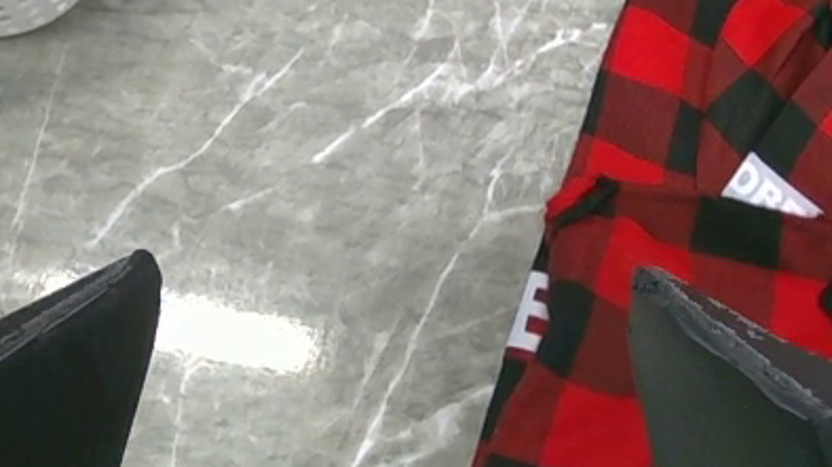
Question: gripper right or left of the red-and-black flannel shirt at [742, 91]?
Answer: left

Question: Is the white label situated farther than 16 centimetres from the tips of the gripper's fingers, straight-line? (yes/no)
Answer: yes

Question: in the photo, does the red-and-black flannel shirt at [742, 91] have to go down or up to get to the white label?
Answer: down

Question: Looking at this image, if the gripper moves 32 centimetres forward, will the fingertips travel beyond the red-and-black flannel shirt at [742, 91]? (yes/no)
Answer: yes

